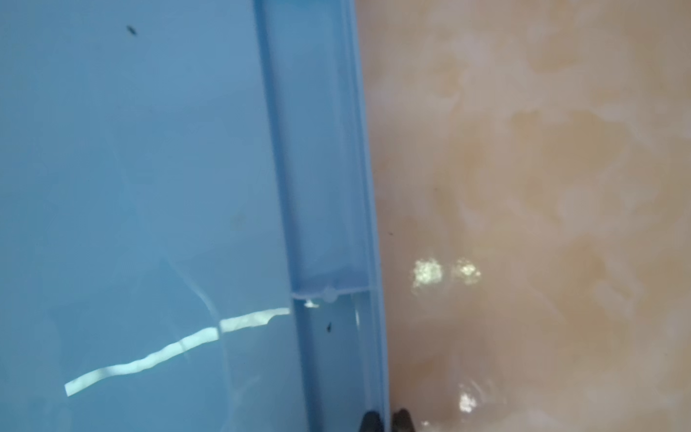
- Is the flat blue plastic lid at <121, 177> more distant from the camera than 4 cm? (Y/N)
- Y
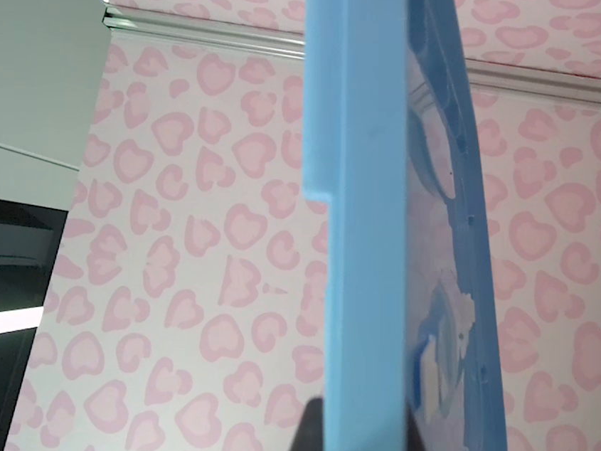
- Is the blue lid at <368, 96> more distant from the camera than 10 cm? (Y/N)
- N
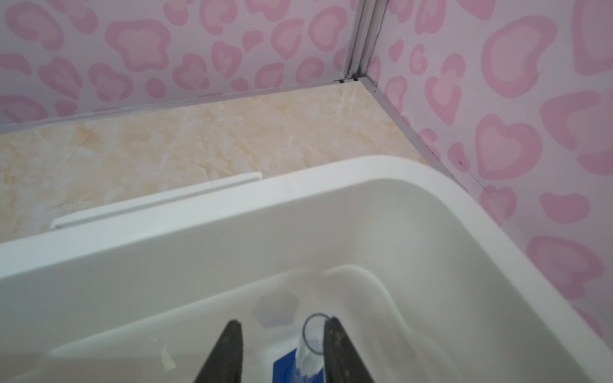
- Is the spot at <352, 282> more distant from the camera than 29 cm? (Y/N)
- N
